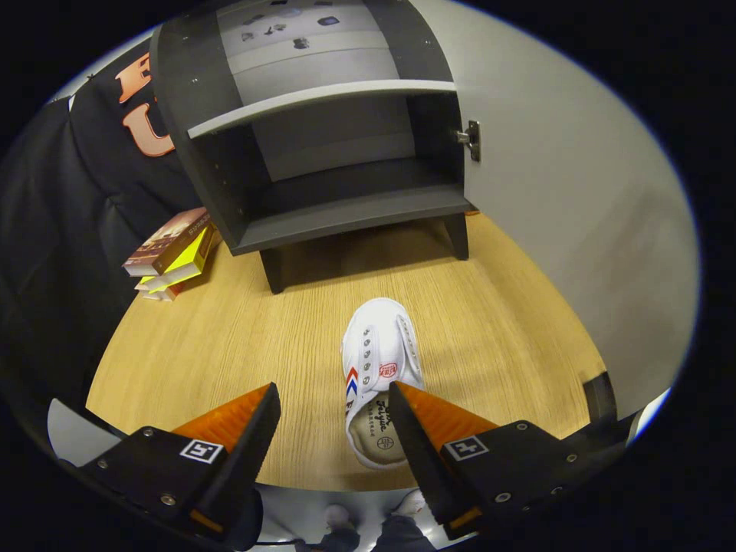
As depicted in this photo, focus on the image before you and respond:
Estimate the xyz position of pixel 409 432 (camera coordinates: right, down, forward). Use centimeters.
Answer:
(2.3, 8.6, 9.9)

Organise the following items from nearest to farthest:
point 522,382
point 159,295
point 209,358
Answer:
point 522,382 < point 209,358 < point 159,295

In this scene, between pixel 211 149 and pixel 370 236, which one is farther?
pixel 370 236

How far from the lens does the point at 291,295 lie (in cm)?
39.1

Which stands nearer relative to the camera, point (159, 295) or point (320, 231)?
point (320, 231)

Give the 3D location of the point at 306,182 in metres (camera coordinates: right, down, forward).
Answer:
(-0.121, -0.221, 0.472)

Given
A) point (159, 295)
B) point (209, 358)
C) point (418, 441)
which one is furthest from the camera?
point (159, 295)

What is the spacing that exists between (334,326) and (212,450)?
0.282 m

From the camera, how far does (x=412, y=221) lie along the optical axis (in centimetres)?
50.7

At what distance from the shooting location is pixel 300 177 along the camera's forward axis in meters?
0.511

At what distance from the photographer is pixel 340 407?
247 mm

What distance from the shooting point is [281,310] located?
36.9cm

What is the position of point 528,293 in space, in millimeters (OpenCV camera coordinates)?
(250, 27, 331)

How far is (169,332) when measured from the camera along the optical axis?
0.357m

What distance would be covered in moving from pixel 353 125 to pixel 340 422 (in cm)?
60.6

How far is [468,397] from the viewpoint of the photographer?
0.238 meters

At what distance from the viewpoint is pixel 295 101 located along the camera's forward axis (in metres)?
0.205

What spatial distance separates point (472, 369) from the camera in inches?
10.36

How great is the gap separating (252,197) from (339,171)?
0.669 feet

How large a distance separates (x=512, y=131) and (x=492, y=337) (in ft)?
0.899

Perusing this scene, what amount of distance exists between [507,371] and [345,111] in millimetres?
599

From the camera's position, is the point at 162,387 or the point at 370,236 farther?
the point at 370,236

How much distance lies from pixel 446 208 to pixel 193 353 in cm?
46.2
